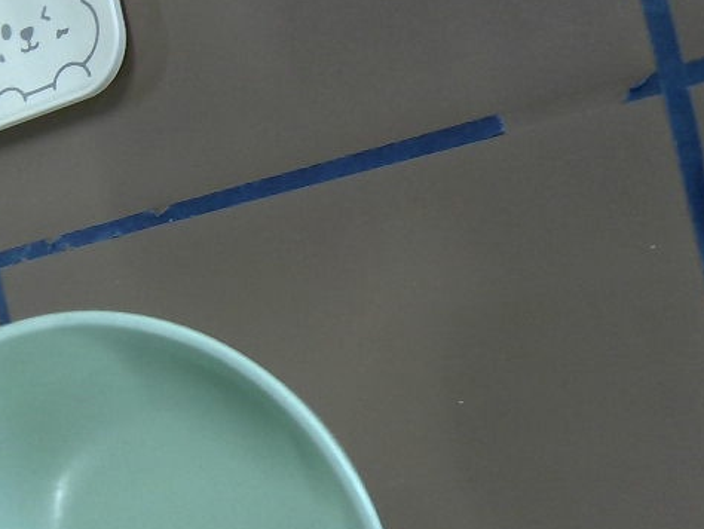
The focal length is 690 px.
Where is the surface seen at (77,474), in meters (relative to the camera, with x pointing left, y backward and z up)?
(0.075, -0.187, -0.057)

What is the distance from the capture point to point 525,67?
1.016 feet

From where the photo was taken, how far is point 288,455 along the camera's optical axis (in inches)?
7.19

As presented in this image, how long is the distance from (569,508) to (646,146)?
0.549 feet

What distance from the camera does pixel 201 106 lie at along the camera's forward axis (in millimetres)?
369

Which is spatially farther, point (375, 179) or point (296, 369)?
point (296, 369)

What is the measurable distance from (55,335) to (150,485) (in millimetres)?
48

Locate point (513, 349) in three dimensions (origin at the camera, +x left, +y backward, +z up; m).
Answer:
(-0.075, -0.324, -0.040)

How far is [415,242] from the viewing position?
335 mm

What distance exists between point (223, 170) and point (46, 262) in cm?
13.6

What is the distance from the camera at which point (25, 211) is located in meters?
0.418

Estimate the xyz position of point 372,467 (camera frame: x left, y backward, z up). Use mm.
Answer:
(-10, -355, -103)

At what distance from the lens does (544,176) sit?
31.2 cm

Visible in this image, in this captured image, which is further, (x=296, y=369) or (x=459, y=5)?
(x=296, y=369)

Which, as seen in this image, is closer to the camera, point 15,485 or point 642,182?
point 15,485

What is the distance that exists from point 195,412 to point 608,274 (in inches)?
7.90

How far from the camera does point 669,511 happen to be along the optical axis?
0.308 meters

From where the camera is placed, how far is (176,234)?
382 mm

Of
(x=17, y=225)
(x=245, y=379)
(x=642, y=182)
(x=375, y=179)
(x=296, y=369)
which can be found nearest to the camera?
(x=245, y=379)

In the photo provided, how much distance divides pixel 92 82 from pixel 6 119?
0.064 m

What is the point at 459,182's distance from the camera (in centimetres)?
32.5

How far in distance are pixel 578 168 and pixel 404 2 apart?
114 millimetres

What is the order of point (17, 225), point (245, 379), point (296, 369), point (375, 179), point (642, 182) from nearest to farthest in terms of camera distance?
1. point (245, 379)
2. point (642, 182)
3. point (375, 179)
4. point (296, 369)
5. point (17, 225)
